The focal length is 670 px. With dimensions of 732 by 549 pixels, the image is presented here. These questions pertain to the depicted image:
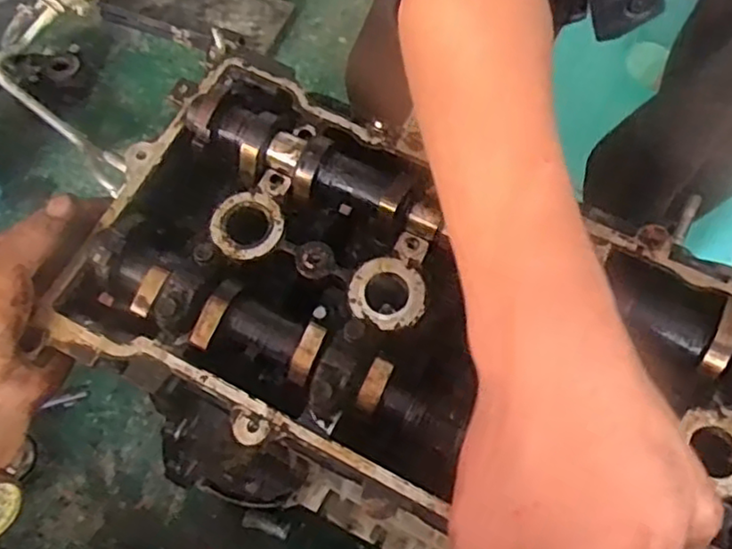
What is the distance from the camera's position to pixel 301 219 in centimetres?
37.8

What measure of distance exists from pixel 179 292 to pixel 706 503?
0.794 feet

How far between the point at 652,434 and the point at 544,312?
5.1 cm

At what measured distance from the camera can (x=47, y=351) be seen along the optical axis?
0.360 meters

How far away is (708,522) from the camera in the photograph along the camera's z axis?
0.229 m

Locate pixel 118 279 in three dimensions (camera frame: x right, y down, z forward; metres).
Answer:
(-0.130, 0.002, 0.351)

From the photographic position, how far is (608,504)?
0.210m

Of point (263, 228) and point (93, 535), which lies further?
point (93, 535)

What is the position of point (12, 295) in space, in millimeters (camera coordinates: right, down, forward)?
(-180, 10, 341)

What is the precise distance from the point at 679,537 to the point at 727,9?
29.8 cm

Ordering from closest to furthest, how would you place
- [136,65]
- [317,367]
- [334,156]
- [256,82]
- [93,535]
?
[317,367], [334,156], [256,82], [93,535], [136,65]

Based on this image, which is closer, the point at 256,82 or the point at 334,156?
the point at 334,156

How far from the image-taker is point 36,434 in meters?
0.781

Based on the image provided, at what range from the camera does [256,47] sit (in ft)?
3.680

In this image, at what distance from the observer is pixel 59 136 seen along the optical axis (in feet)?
3.421

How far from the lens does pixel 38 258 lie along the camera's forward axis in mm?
358

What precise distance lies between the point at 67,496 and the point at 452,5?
0.740 meters

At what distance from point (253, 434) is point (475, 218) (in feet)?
0.531

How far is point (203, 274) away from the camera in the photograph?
33.7 centimetres

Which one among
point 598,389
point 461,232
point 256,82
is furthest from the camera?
point 256,82

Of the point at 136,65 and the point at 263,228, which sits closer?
the point at 263,228

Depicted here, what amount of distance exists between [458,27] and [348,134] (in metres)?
0.137

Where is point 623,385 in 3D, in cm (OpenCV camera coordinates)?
(8.3, 3.6, 21.8)
